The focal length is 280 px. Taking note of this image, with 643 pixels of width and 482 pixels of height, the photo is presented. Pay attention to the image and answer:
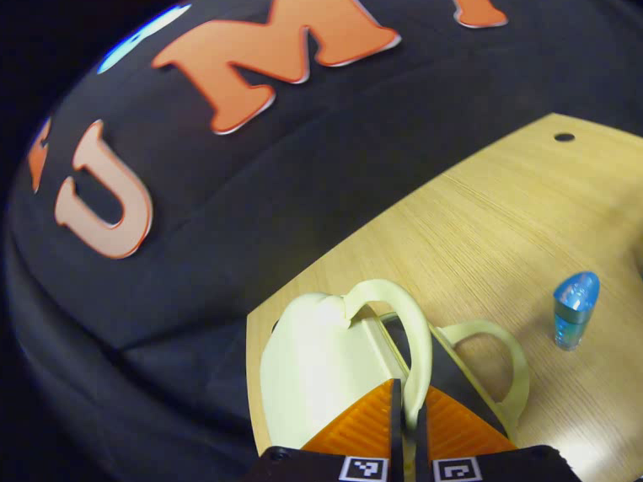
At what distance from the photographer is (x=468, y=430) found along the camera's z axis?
60 millimetres

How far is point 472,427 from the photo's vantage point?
6.1 centimetres

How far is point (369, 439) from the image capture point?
0.212 ft

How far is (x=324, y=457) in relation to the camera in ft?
0.17

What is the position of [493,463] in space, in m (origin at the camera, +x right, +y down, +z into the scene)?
(0.038, 0.067, 0.036)

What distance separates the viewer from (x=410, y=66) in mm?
422

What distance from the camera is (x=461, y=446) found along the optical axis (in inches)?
2.08

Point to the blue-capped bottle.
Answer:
(575, 307)

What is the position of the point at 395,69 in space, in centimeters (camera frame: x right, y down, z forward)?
(10.8, -39.3, 42.5)

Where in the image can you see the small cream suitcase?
[314,366]

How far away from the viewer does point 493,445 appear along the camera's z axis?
0.05 meters

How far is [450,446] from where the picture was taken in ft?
0.18

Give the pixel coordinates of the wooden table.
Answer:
(508, 214)
